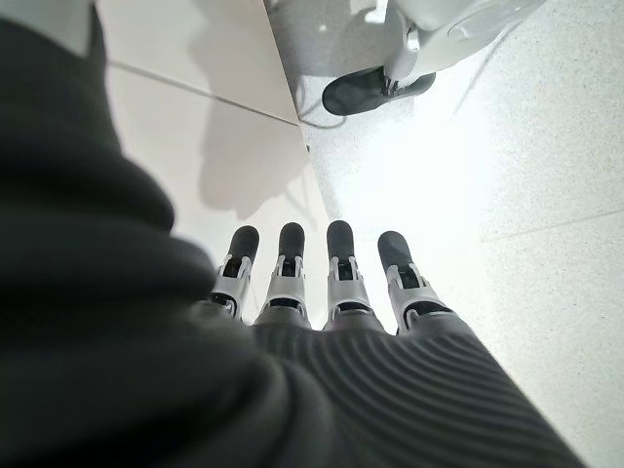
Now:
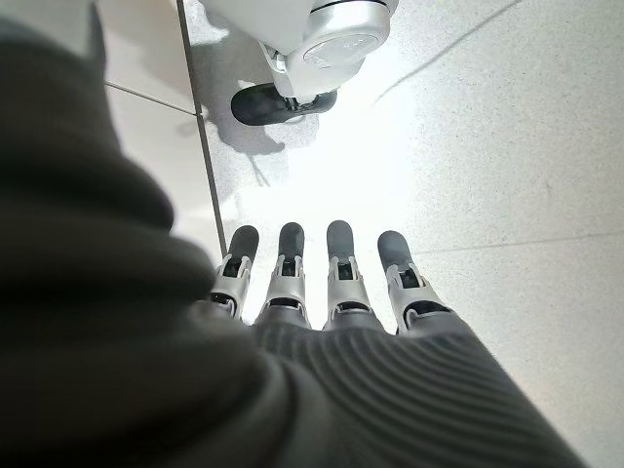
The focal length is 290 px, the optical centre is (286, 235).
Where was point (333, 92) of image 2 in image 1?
[434, 73]
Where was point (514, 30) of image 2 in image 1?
out of view
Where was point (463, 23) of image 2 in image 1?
out of view
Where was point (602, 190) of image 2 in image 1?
out of view
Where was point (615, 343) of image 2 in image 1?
out of view
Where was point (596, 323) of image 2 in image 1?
out of view
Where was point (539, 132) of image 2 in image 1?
out of view
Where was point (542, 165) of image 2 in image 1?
out of view
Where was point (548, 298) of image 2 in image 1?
out of view
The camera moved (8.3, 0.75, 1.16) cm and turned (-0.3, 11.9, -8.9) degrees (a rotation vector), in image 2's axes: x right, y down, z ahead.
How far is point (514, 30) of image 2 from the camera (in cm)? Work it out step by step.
In image 1: out of view, so can't triangulate
Depth by eye: about 42.3 cm
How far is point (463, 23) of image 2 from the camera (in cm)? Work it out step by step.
In image 1: out of view, so can't triangulate
Depth by eye: about 42.7 cm
